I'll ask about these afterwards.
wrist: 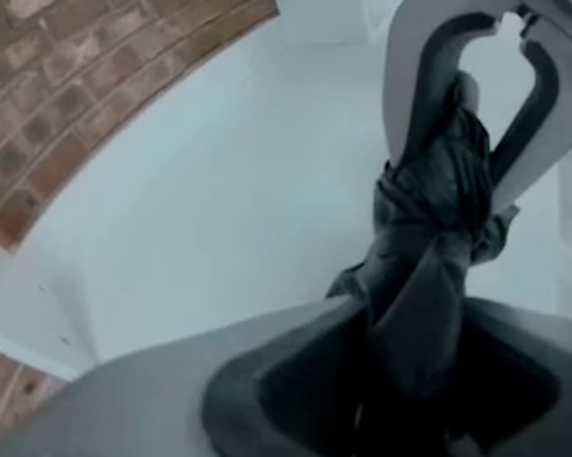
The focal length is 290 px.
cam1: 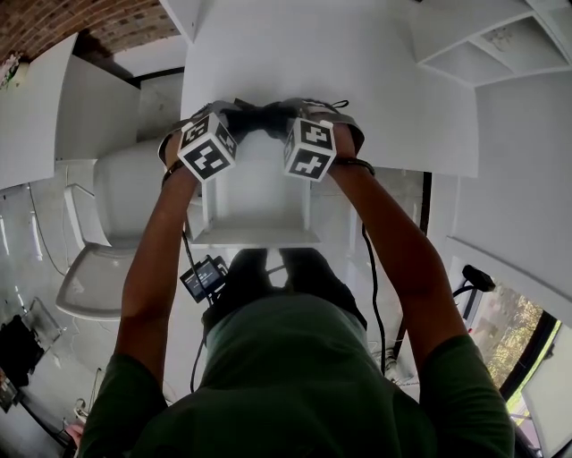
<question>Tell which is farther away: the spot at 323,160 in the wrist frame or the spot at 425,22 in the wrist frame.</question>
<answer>The spot at 323,160 in the wrist frame is further.</answer>
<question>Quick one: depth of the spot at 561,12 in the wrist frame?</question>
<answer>The camera is 2.2 inches from the spot at 561,12 in the wrist frame.</answer>
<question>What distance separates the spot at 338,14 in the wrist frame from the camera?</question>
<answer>About 19.5 inches from the camera.</answer>
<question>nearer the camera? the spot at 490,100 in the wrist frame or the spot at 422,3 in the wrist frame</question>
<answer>Should be the spot at 422,3 in the wrist frame.</answer>
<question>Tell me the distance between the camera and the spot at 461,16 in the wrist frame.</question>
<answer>I'd estimate 3.4 inches.</answer>
